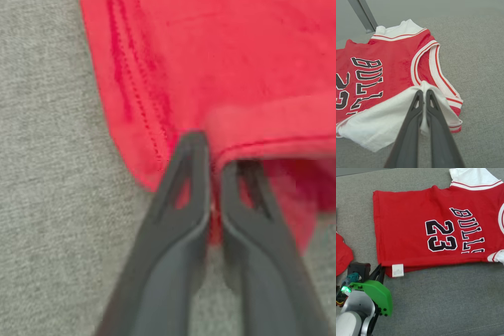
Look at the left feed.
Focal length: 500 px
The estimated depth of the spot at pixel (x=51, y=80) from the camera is 0.164 m.
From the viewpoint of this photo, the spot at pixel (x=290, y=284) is 0.070 m away.
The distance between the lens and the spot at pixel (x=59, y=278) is 0.147 m.
